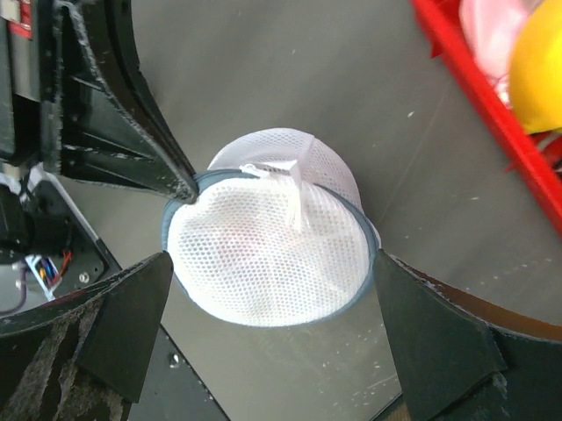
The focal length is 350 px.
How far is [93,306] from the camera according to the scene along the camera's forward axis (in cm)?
8.7

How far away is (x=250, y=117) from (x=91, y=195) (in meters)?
0.28

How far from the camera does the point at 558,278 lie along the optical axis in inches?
12.61

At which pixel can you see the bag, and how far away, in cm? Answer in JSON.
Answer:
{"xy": [268, 255], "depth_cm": 23.9}

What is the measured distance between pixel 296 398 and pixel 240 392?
7.0 centimetres

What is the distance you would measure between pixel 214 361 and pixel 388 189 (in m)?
0.29

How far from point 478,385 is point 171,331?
1.425 ft

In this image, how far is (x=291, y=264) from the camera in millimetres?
240

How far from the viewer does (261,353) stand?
40.6cm

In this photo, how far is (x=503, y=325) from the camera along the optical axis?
0.07m

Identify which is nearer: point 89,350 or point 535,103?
point 89,350

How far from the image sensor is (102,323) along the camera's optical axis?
0.295 feet

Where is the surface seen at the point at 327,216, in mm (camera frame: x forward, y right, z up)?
(227, 30, -2)

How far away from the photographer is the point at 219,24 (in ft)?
1.57

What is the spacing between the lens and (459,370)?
81 millimetres

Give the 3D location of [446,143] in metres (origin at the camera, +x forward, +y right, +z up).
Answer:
(0.365, 0.177, 0.075)

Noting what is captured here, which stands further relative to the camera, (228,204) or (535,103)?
(535,103)

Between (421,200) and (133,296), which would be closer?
(133,296)
